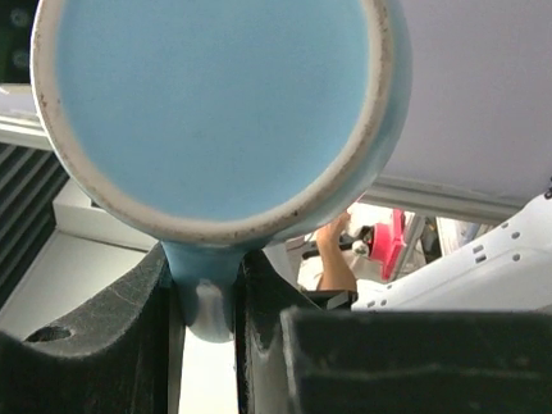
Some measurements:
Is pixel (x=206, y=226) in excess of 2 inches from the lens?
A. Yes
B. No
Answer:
A
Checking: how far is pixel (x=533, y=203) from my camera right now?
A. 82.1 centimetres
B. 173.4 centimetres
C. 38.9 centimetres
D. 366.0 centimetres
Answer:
C
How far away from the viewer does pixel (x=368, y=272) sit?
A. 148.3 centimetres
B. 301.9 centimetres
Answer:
A
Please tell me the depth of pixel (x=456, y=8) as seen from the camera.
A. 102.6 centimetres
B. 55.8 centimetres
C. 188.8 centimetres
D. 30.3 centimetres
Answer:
B
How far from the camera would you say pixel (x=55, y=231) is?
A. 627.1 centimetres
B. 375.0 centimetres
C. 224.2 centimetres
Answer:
B
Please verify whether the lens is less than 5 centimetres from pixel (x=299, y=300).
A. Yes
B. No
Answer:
B
